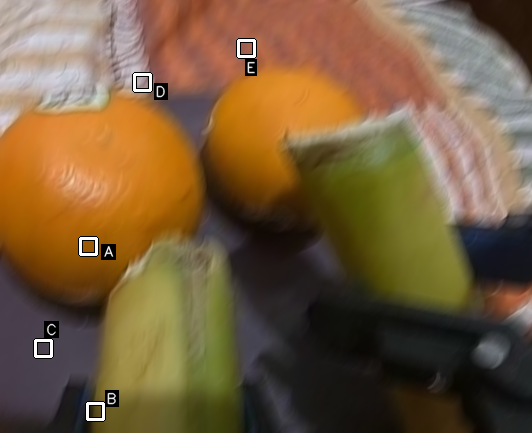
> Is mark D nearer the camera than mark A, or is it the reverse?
mark A
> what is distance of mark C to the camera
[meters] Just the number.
0.124
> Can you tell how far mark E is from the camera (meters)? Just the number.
0.242
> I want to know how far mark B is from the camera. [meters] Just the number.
0.089
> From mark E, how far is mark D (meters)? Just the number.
0.062
